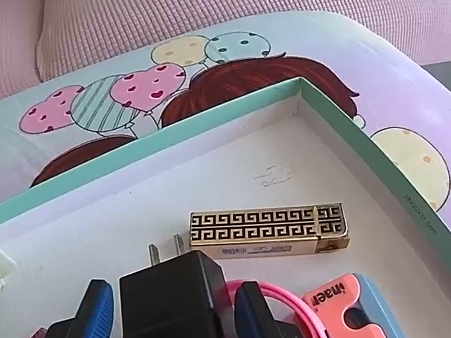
(1) If this photo is mirrored horizontally, which side of the pink-and-blue cutter will the black power adapter be on, left or right?
Solution: right
(2) In image terms, which way, left or right, should the gripper shift to go from the pink-and-blue cutter over to the black power adapter?
Solution: left
